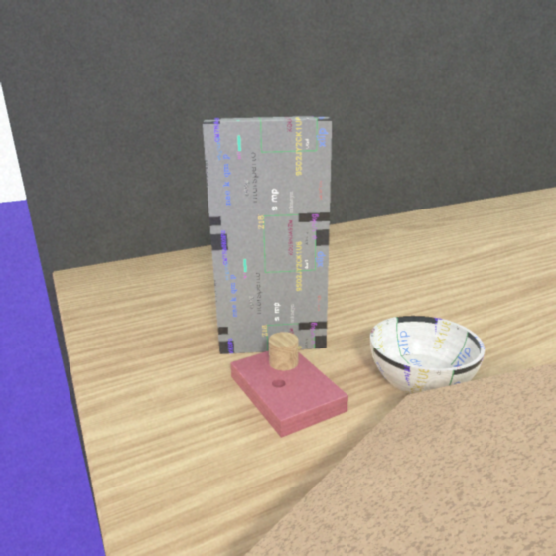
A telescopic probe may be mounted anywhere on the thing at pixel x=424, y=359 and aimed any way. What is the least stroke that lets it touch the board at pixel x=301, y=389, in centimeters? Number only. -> 3.5
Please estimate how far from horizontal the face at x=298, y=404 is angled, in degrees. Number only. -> 0
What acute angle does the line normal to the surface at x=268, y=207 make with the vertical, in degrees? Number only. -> 90
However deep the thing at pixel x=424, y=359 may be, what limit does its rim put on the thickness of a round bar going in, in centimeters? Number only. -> 7.3
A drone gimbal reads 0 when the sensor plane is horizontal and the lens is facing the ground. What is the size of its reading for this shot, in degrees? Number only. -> 68
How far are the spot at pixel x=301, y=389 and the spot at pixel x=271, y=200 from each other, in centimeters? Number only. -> 13.3
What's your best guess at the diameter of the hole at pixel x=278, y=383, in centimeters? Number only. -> 0.9
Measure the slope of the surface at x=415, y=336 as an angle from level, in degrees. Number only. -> 68
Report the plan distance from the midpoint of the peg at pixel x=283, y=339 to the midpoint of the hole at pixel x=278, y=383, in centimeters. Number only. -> 2.6
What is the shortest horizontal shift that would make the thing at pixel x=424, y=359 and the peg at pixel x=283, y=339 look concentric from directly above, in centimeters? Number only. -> 10.2
